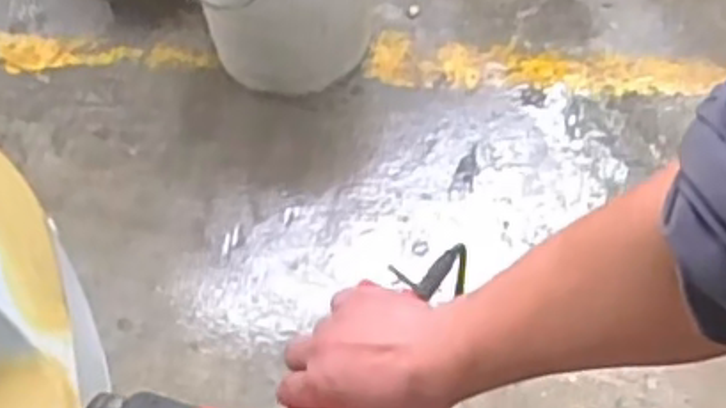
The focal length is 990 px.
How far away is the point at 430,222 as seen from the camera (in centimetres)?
156.0

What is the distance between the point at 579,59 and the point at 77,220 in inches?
35.97

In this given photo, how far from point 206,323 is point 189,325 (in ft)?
0.094

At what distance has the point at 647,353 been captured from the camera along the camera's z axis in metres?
0.463

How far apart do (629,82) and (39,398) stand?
122.3 cm

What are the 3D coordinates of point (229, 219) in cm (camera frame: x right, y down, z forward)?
(-21.5, 2.4, 159.0)

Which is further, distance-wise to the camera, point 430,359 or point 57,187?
point 57,187

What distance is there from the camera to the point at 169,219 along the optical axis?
1.640 meters

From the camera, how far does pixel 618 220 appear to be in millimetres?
440

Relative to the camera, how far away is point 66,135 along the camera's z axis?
172.0 centimetres

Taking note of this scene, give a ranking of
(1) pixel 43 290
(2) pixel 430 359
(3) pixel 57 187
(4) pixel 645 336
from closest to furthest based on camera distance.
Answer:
(4) pixel 645 336, (2) pixel 430 359, (1) pixel 43 290, (3) pixel 57 187

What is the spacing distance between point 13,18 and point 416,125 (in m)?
0.790

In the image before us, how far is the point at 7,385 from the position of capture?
2.500 feet

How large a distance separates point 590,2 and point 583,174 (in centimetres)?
37.1

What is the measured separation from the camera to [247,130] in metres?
1.715

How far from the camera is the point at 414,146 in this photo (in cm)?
167.3

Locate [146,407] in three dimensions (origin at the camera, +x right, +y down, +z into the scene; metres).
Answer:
(-0.158, 0.148, 0.720)

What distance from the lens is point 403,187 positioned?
1.616 meters

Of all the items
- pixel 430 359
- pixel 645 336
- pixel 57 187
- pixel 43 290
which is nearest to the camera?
pixel 645 336

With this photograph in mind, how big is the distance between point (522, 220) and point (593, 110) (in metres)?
0.279

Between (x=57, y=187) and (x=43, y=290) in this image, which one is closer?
(x=43, y=290)

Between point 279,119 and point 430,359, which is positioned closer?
point 430,359

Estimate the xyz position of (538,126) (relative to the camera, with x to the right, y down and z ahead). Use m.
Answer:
(0.295, -0.131, 1.676)
